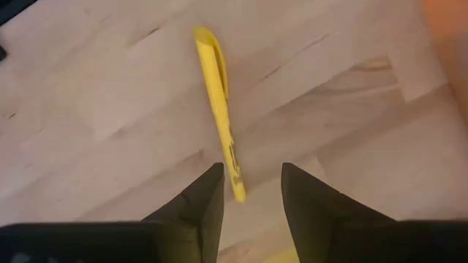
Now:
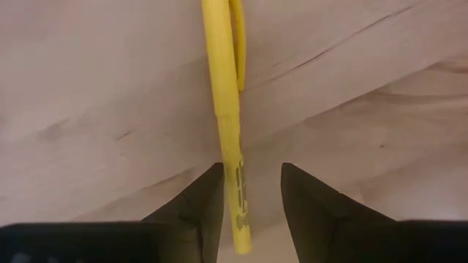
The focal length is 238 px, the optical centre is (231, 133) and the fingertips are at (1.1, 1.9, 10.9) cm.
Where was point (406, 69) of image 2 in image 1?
[334, 71]
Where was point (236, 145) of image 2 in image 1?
[227, 132]
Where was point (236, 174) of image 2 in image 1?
[230, 150]
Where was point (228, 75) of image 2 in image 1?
[218, 92]
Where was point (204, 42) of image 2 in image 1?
[204, 73]
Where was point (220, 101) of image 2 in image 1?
[215, 106]
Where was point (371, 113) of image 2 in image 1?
[315, 103]
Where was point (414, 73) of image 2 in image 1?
[341, 73]
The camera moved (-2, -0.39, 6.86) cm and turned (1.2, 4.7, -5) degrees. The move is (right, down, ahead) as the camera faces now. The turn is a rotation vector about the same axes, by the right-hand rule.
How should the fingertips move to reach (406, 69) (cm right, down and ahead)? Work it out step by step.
Match in image 1: (334, 71)
Lens distortion: small
With the camera's turn undone = (334, 71) rotated by (-1.2, -4.7, 5) degrees = (316, 86)
Disparity in x = 316 - 406 = -90 px
Pixels from centre = 316 - 231 = 85 px
Depth = (focal length × move right - pixels from centre × move ahead) / disparity = (238 × (-2) - 85 × 6.86) / (-90) = (-476 - 583.1) / (-90) = -1059.1 / (-90) = 11.8 cm
Right of the camera = (x - centre x) × depth / focal length = (406 - 231) × 11.8 / 238 = 8.7 cm
Down from the camera = (y - centre y) × depth / focal length = (69 - 133) × 11.8 / 238 = -3.2 cm
From the fingertips = (right, down, depth) - fingertips = (8.7, -3.2, 11.8) - (1.1, 1.9, 10.9) = (7.6, -5.1, 0.9) cm
Would the fingertips close on that exact spot? no
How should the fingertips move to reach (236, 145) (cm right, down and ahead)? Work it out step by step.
Match in image 1: (227, 132)
Lens distortion: small
With the camera's turn undone = (227, 132) rotated by (-1.2, -4.7, 5) degrees = (207, 136)
Disparity in x = 207 - 236 = -29 px
Pixels from centre = 207 - 231 = -24 px
Depth = (focal length × move right - pixels from centre × move ahead) / disparity = (238 × (-2) - (-24) × 6.86) / (-29) = (-476 - (-164.64)) / (-29) = -311.36 / (-29) = 10.7 cm
Right of the camera = (x - centre x) × depth / focal length = (236 - 231) × 10.7 / 238 = 0.2 cm
Down from the camera = (y - centre y) × depth / focal length = (145 - 133) × 10.7 / 238 = 0.5 cm
From the fingertips = (right, down, depth) - fingertips = (0.2, 0.5, 10.7) - (1.1, 1.9, 10.9) = (-0.9, -1.4, -0.2) cm
Would the fingertips close on that exact spot? maybe
